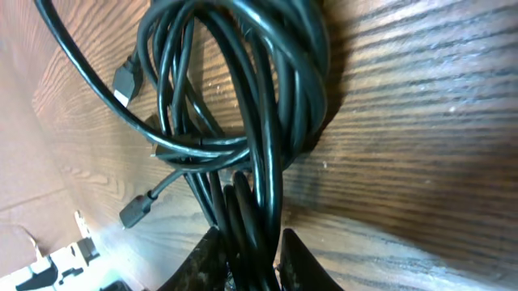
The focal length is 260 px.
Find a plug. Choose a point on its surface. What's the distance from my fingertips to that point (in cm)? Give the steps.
Where the fingertips would meet: at (256, 240), depth ≈ 9.5 cm
Plug: at (128, 78), depth ≈ 16.8 cm
Ahead = object depth - fingertip depth = 16.8 - 9.5 = 7.3 cm
Right of the fingertips ≈ -8.2 cm
Down from the fingertips ≈ -7.7 cm
Straight-line distance = √(ahead² + right² + down²) = √(7.3² + (-8.2)² + (-7.7)²) = 13.4 cm
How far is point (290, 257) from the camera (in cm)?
7.2
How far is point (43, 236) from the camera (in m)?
0.65
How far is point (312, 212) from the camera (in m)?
0.11
